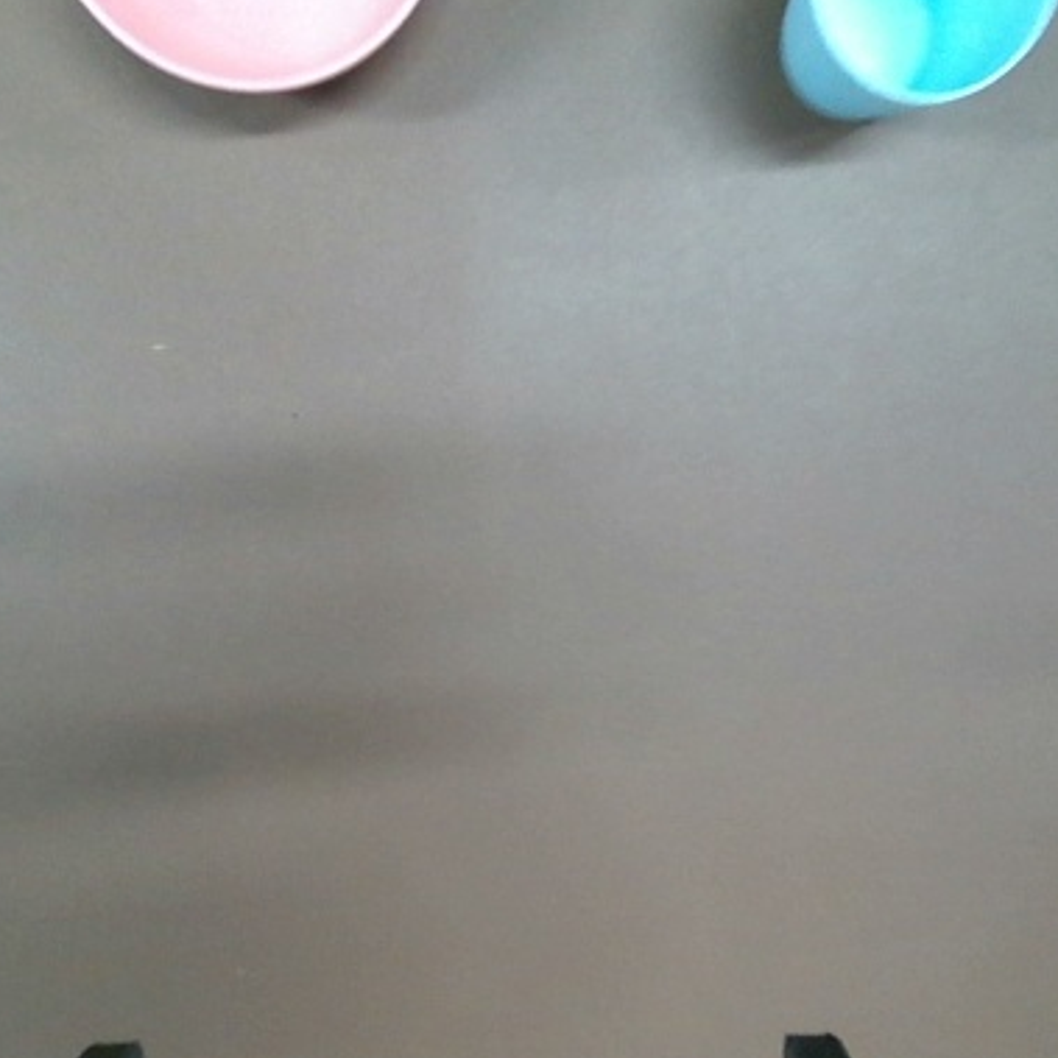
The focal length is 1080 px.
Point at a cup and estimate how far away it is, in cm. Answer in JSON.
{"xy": [917, 54], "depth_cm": 38.1}
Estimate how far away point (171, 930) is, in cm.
48.7
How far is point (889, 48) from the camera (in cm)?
38.1
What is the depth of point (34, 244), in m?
0.40
